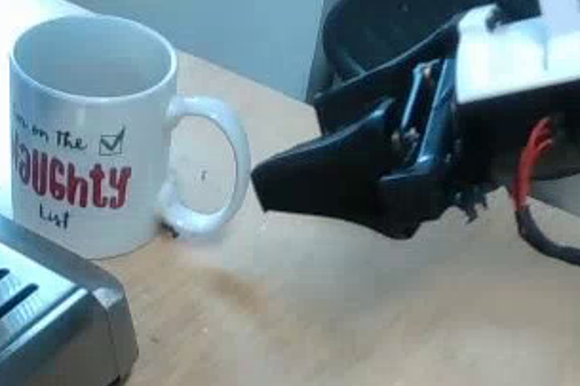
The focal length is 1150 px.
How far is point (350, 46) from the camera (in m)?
1.208
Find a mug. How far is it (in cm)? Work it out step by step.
Position in the image: (96, 105)
Edge pixels: (12, 136), (246, 136)
Apparent size = 246 - 12 = 234 px
Actual size ≈ 11.3 cm
Distance from the camera = focal length * actual size / apparent size = 1150 * 11.3 / 234 = 55.5 cm
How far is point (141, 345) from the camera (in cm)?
54.5
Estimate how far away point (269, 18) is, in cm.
162.9
